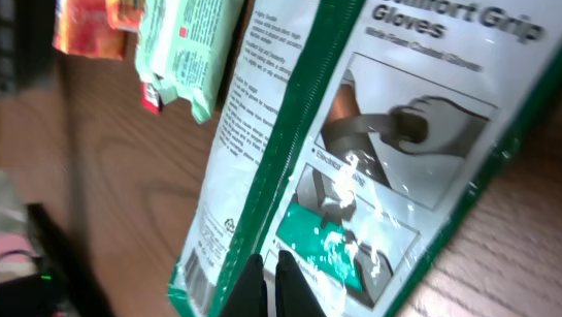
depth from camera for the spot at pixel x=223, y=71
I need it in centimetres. Roughly 19.2 centimeters.
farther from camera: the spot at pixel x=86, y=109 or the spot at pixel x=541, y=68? The spot at pixel x=86, y=109.
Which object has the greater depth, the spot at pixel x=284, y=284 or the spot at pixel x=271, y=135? The spot at pixel x=271, y=135.
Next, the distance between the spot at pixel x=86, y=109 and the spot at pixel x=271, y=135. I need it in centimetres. Roughly 30.4 centimeters.
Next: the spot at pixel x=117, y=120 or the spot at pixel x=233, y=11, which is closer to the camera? The spot at pixel x=233, y=11.
